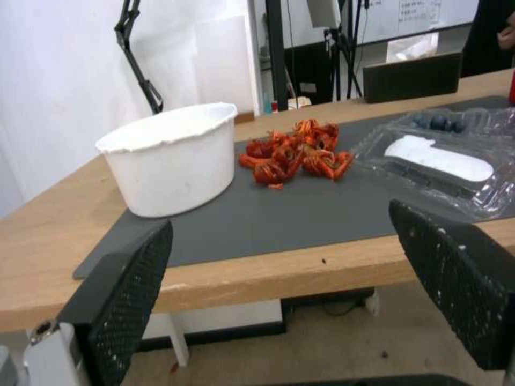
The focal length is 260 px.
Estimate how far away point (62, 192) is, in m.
0.549
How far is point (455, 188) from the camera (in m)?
0.299
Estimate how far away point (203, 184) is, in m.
0.383
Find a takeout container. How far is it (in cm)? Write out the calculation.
Location: (170, 158)
Edges: (115, 180), (232, 143)
Span in the image = sqrt((232 - 115)^2 + (180 - 143)^2) = 123 px
Real span: about 17.7 cm
Distance from the camera = focal length * real span / span in the image = 260 * 17.7 / 123 = 37.4 cm
